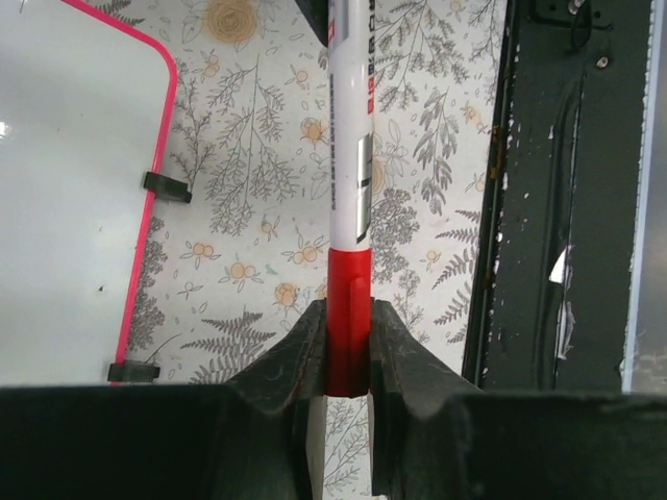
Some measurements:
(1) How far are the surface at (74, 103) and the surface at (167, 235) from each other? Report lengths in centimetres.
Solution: 11.6 cm
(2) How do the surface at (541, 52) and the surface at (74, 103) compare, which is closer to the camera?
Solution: the surface at (74, 103)
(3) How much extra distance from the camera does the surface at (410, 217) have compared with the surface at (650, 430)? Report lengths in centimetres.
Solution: 34.6 cm
